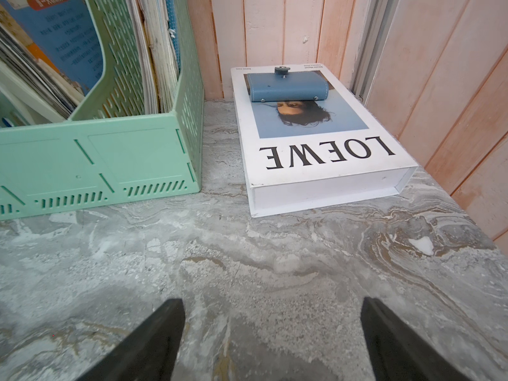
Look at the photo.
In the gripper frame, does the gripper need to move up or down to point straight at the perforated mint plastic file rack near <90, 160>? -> Up.
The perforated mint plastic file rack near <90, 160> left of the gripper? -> Yes.
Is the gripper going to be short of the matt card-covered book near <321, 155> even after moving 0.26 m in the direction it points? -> No.
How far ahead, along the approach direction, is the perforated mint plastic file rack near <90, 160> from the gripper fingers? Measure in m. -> 0.116 m.
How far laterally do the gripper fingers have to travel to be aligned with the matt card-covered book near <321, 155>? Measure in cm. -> Right by 4.7 cm.
